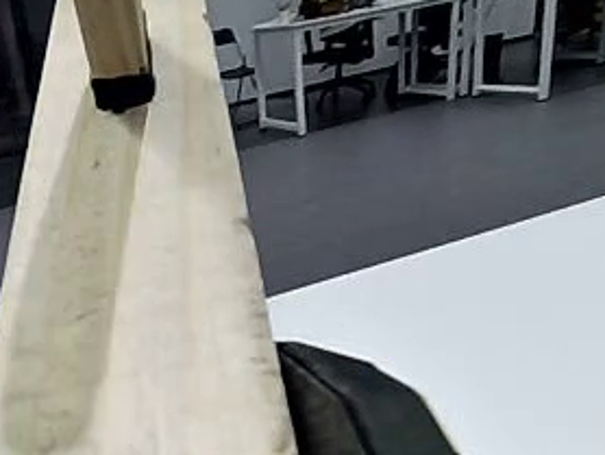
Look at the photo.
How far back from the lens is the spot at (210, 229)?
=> About 10.2 cm.
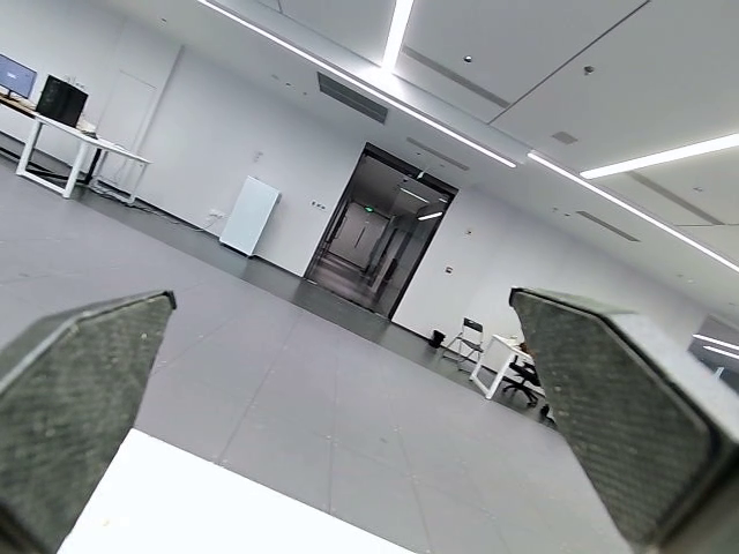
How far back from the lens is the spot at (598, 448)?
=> About 6.8 cm.
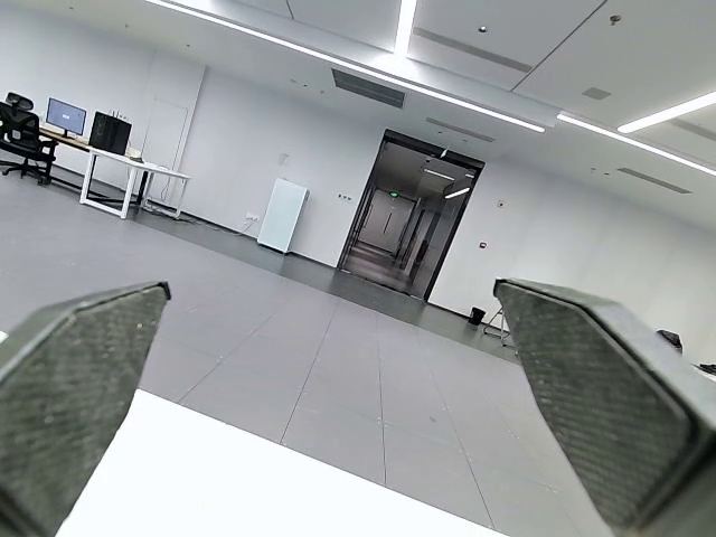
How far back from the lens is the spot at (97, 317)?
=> About 7.0 cm.
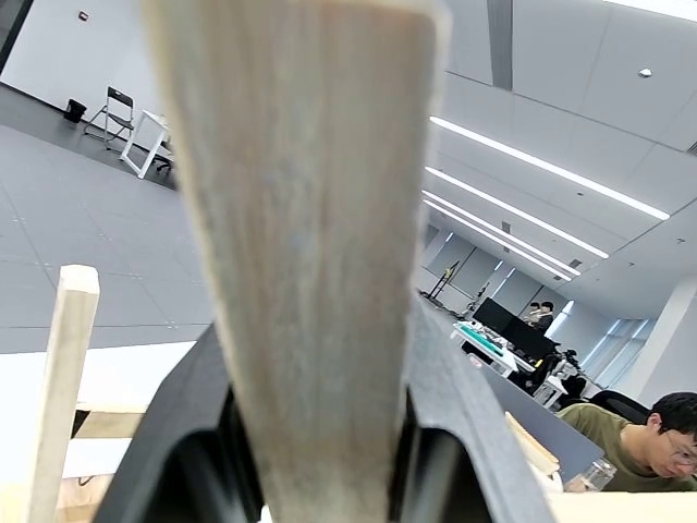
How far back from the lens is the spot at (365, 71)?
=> About 4.7 cm.
